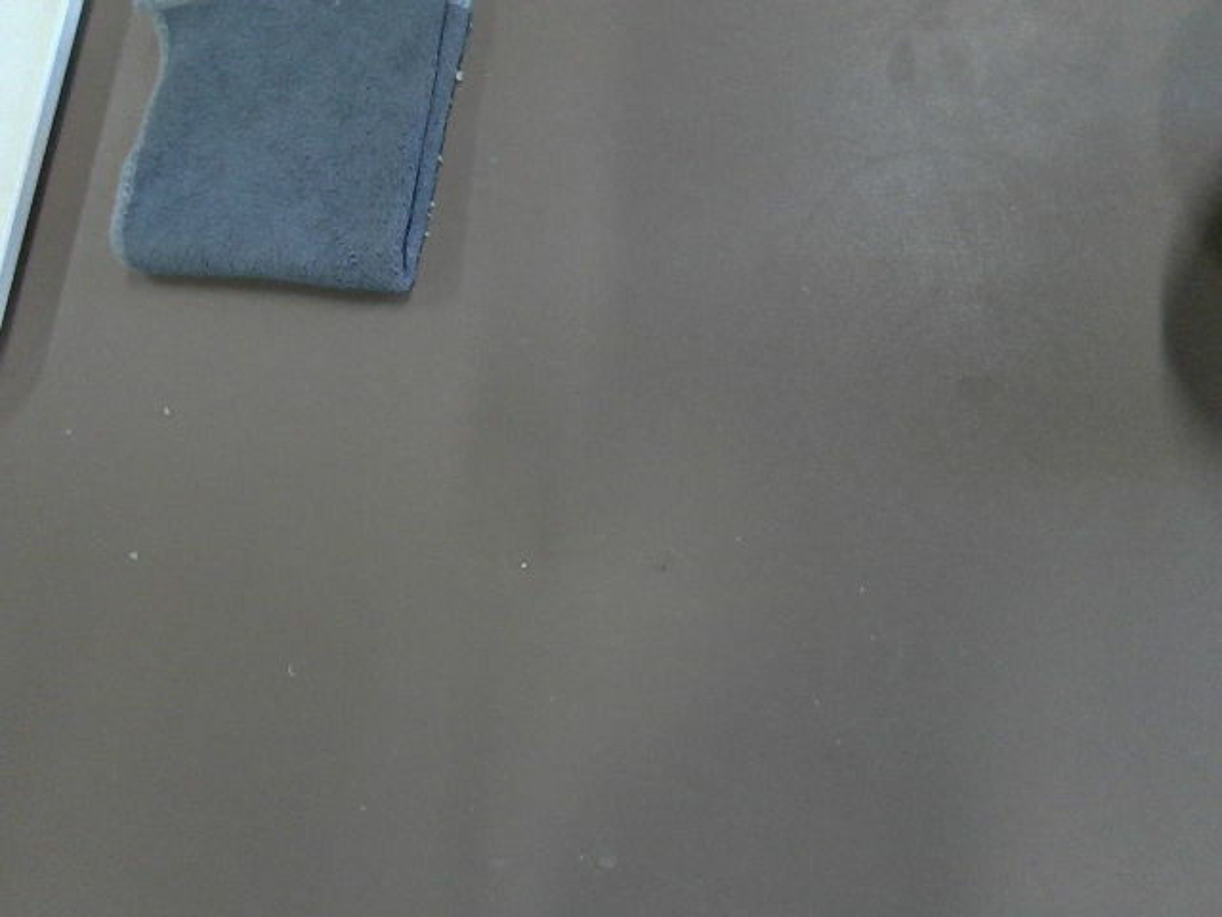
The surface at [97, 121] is 0.0 centimetres above the table.
